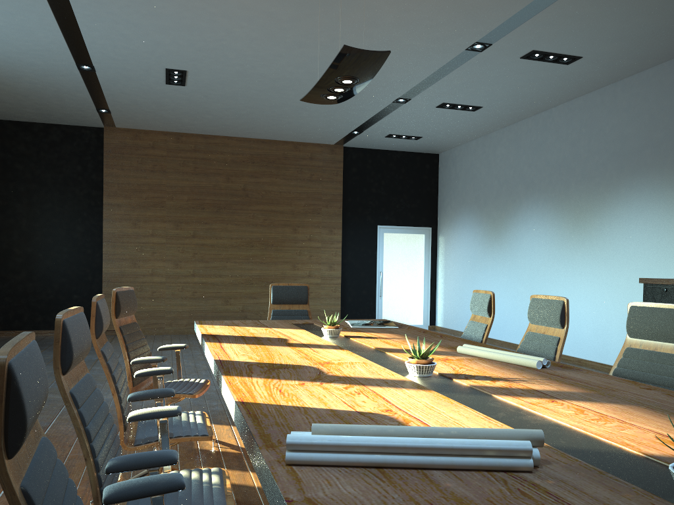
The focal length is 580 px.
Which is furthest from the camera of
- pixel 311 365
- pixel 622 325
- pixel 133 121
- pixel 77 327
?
pixel 133 121

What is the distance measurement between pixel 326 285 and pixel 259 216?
1870 millimetres

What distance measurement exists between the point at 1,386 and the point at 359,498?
73cm

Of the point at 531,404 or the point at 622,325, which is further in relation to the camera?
the point at 622,325

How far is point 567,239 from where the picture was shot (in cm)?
830

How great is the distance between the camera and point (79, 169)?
33.8 feet

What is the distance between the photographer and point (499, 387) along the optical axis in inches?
95.4

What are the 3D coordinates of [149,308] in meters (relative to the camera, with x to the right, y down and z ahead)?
(-3.40, 0.53, 10.60)

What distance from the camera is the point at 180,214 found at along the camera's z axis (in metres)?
10.7

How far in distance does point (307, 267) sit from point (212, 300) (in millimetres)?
1933

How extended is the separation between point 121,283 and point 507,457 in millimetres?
9996

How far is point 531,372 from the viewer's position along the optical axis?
2.80 meters

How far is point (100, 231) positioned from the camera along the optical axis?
410 inches

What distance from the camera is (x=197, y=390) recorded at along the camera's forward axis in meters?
4.01

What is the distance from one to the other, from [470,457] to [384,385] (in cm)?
101

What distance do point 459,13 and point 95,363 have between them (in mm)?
5896

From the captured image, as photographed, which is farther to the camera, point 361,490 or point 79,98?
point 79,98

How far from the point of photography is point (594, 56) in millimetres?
6554

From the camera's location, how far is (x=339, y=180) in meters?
11.5

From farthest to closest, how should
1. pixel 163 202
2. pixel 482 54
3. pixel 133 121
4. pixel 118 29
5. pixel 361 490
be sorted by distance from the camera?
pixel 163 202, pixel 133 121, pixel 482 54, pixel 118 29, pixel 361 490

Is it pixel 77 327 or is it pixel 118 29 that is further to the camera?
pixel 118 29

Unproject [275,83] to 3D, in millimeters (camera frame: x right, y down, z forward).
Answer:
(-814, -2599, 7713)

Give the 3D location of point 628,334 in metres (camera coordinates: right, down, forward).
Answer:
(1.66, 0.31, 3.32)
